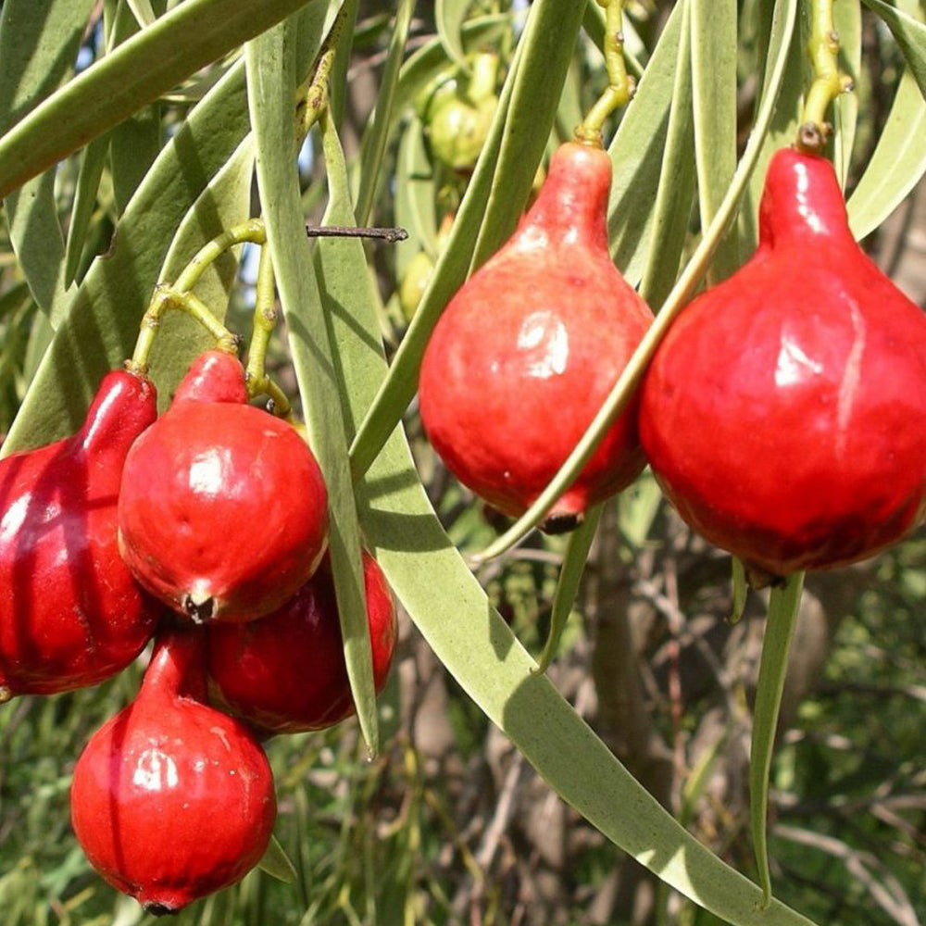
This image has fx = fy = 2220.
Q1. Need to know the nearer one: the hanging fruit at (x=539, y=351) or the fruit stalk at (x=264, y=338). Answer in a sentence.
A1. Measured from the camera, the closer of the hanging fruit at (x=539, y=351) and the fruit stalk at (x=264, y=338) is the hanging fruit.

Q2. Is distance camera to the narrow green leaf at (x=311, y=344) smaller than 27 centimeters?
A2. yes

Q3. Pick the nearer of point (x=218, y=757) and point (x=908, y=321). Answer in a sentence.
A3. Out of point (x=218, y=757) and point (x=908, y=321), closest to the camera is point (x=908, y=321).

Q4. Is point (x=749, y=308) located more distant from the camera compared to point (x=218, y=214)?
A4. no

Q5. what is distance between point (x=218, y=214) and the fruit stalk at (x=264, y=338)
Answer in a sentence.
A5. Point (x=218, y=214) and the fruit stalk at (x=264, y=338) sit about 1.8 centimeters from each other.

